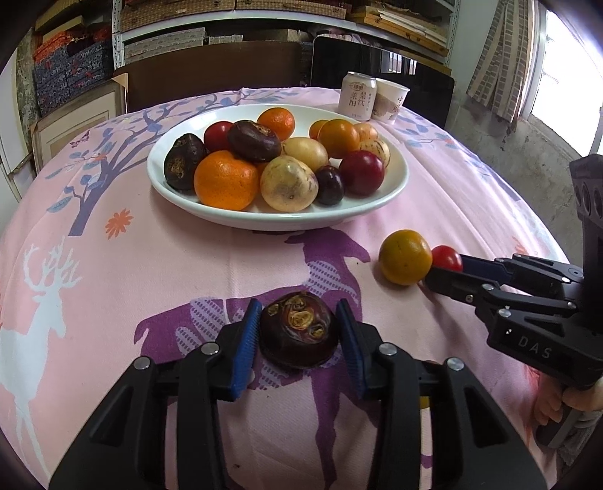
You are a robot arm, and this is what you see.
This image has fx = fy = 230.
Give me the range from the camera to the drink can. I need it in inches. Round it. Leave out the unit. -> 13
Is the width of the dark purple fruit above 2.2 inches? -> no
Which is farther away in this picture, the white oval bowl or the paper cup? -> paper cup
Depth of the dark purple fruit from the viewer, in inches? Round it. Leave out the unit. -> 4
